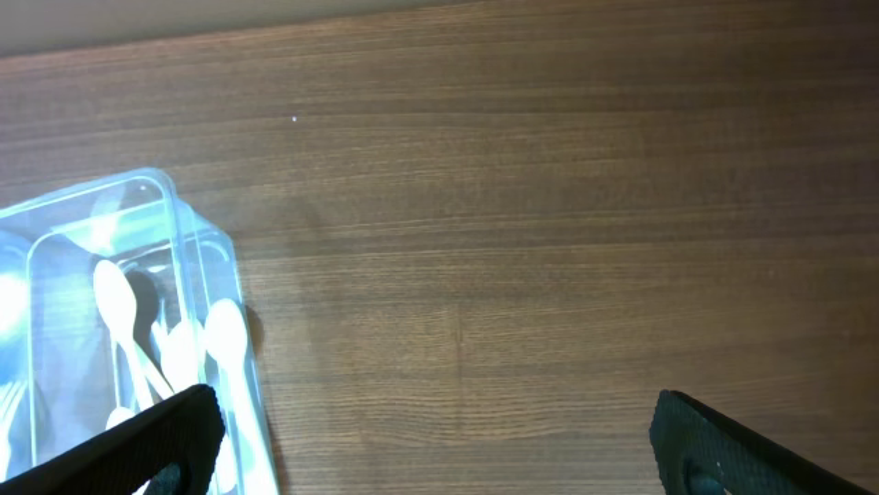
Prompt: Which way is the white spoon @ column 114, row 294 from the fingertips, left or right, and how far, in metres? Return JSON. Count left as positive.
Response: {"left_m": 0.252}

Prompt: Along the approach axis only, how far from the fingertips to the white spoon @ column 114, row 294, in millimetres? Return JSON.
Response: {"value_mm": 224}

